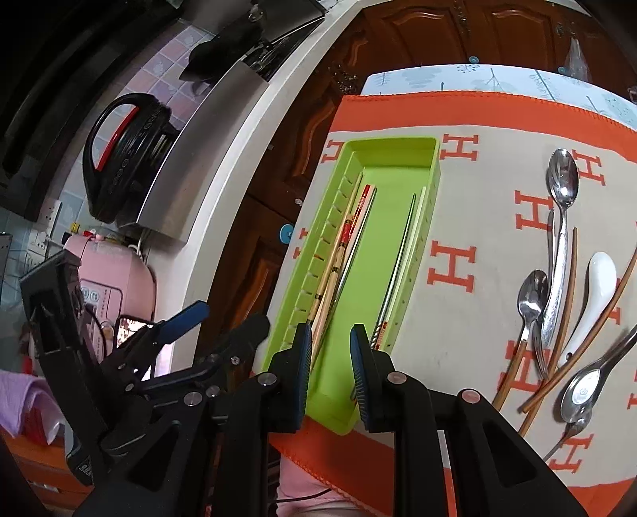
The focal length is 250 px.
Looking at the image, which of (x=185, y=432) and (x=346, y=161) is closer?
(x=185, y=432)

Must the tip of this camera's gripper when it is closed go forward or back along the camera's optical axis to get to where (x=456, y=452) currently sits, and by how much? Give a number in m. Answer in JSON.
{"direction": "back", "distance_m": 0.077}

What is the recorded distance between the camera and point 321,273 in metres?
0.279

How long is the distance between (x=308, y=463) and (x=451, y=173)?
376 millimetres

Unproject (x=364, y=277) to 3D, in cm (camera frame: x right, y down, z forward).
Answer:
(3.6, 0.5, 25.8)

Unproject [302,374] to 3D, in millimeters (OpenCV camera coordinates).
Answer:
(-10, 37, 85)

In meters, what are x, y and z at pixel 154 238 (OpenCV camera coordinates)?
(-0.414, -0.082, 0.462)

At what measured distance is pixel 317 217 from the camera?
0.260m

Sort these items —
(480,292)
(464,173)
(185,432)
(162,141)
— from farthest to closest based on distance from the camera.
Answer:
(162,141) → (464,173) → (480,292) → (185,432)

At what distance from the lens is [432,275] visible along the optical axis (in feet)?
0.724

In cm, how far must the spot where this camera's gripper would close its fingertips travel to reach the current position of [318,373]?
14.6

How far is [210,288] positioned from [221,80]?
1.170ft

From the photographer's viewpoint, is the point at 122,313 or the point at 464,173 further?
the point at 122,313

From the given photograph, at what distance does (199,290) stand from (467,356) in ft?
1.076

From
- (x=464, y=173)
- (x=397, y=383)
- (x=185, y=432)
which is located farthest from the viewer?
(x=464, y=173)

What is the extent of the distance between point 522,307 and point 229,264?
384mm

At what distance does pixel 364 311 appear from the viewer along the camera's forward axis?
9.74 inches

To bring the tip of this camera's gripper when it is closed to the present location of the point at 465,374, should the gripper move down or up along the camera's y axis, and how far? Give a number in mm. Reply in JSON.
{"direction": "down", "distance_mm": 53}

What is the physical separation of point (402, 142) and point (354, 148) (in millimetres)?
65

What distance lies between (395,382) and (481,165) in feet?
0.844

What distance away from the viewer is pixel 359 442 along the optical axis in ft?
0.679

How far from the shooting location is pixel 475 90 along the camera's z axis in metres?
0.232

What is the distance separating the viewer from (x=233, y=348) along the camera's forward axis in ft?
0.422

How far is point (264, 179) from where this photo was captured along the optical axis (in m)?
0.384

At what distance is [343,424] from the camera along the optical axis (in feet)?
0.610

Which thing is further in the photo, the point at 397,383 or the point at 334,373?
the point at 334,373

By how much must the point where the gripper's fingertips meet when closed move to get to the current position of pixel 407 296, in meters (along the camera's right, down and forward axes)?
(0.069, -0.016, 0.084)
